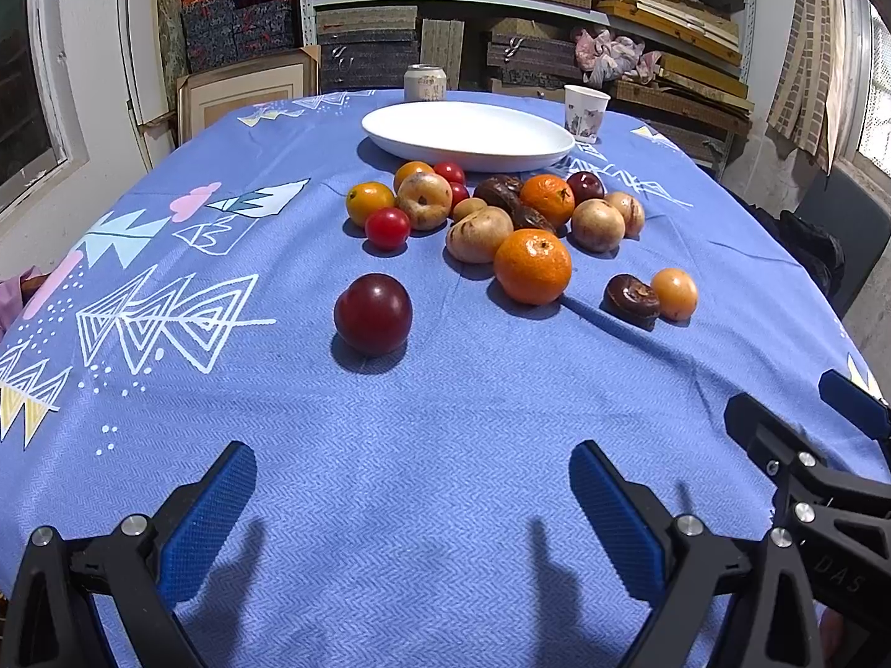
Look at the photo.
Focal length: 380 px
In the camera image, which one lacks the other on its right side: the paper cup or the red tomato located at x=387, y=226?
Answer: the paper cup
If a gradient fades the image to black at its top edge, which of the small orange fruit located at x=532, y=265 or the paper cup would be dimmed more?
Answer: the paper cup
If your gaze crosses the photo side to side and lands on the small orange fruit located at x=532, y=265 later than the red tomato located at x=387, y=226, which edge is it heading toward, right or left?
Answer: right
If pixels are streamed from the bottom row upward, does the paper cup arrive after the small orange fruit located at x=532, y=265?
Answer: yes
